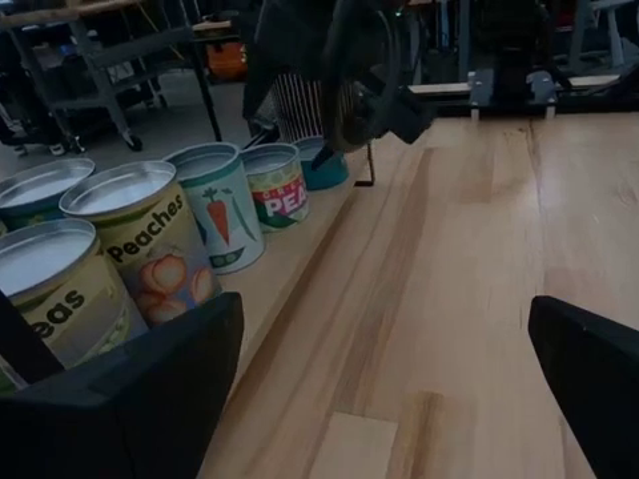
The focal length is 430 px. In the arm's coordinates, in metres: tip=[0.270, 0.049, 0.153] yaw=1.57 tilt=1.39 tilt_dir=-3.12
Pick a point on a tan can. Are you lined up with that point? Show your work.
Tan can: pixel (48, 266)
Spot straight below the gripper: below the image
Offset right in the image ~ -0.153 m
Offset up in the image ~ 0.076 m
Image right, in the arm's axes = (cos(yaw), sin(yaw)) = (cos(1.57), sin(1.57)) = (0.001, 1.000)
Image up, in the arm's axes = (-sin(yaw), cos(yaw)) = (-1.000, 0.001)
Move = offset right * image right + offset up * image up = -0.153 * (0.001, 1.000) + 0.076 * (-1.000, 0.001) = (-0.076, -0.153) m
New position = tip + move = (0.270, 0.049) + (-0.076, -0.153) = (0.194, -0.104) m
Distance to move = sqrt((-0.076)**2 + (-0.153)**2) = 0.171 m
Lined up (within 0.02 m)? 0.171 >= 0.02, so no
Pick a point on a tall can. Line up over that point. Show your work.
Tall can: pixel (211, 168)
Spot straight below the gripper: below the image
Offset right in the image ~ -0.123 m
Offset up in the image ~ 0.218 m
Image right, in the arm's axes = (cos(yaw), sin(yaw)) = (cos(1.57), sin(1.57)) = (0.001, 1.000)
Image up, in the arm's axes = (-sin(yaw), cos(yaw)) = (-1.000, 0.001)
Move = offset right * image right + offset up * image up = -0.123 * (0.001, 1.000) + 0.218 * (-1.000, 0.001) = (-0.218, -0.123) m
New position = tip + move = (0.270, 0.049) + (-0.218, -0.123) = (0.052, -0.074) m
Distance to move = sqrt((-0.218)**2 + (-0.123)**2) = 0.250 m
Lined up already (within 0.02 m)? 0.250 >= 0.02, so no
